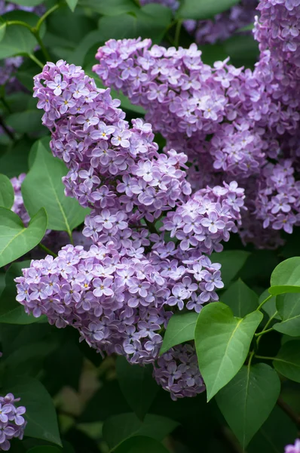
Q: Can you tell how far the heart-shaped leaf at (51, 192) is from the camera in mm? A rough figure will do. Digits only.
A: 908
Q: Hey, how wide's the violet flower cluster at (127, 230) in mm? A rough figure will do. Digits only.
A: 186
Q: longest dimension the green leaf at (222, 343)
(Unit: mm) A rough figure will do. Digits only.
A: 68
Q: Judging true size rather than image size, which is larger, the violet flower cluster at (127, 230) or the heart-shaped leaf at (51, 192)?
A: violet flower cluster
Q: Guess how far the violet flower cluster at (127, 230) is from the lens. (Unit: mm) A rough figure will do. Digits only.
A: 781
